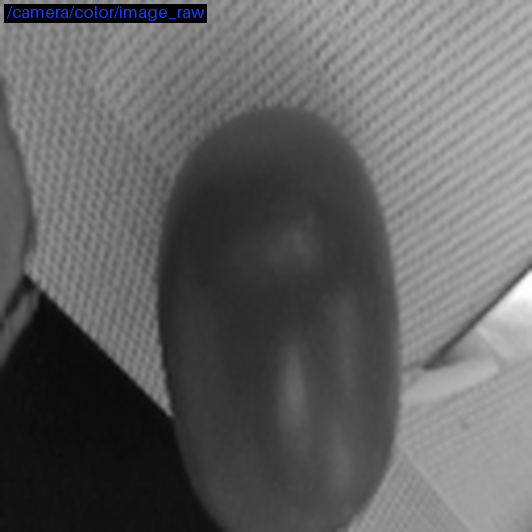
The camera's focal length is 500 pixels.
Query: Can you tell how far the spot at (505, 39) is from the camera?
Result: 100 millimetres
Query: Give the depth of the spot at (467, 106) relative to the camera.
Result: 104 millimetres
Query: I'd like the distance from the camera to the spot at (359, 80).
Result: 101 millimetres
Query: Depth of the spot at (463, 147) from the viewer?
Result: 107 millimetres
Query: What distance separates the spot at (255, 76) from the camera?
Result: 102 millimetres
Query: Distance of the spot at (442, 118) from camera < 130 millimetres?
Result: Yep
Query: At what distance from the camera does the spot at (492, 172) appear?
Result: 110 millimetres
